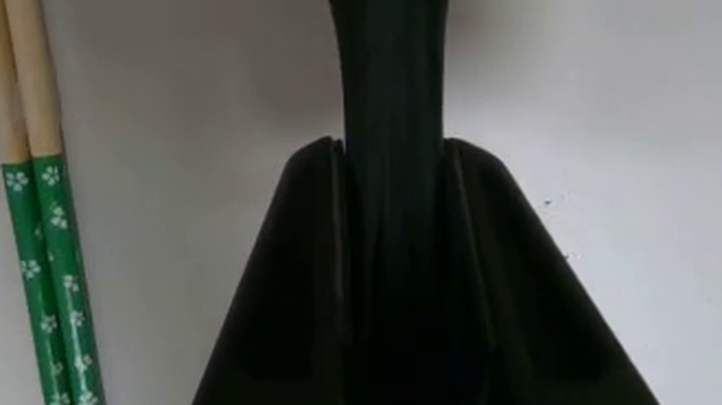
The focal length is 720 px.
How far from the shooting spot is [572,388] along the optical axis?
82mm

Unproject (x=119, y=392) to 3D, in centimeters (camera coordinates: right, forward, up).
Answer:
(-7.1, 21.0, -5.6)

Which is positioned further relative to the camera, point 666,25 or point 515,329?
point 666,25

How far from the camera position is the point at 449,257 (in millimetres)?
109

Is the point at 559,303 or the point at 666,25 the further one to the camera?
the point at 666,25

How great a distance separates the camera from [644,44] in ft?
0.626

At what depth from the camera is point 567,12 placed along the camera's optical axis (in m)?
0.186

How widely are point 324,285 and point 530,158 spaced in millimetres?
120

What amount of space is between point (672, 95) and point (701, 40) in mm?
16

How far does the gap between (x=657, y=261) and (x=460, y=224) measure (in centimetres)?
13.2

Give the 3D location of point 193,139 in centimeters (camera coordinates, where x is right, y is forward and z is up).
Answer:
(-4.5, 18.9, 1.7)

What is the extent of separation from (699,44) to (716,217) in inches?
2.07

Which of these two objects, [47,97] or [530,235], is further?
[47,97]

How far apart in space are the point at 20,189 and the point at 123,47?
0.045 metres

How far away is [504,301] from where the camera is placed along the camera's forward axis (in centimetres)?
9.3

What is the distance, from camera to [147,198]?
0.631 feet

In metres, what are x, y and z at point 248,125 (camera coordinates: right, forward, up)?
(-0.030, 0.189, 0.020)

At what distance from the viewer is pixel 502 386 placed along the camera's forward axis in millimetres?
85

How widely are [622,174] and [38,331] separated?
0.167 metres

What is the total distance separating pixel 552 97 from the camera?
0.635 ft

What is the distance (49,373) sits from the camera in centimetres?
19.5
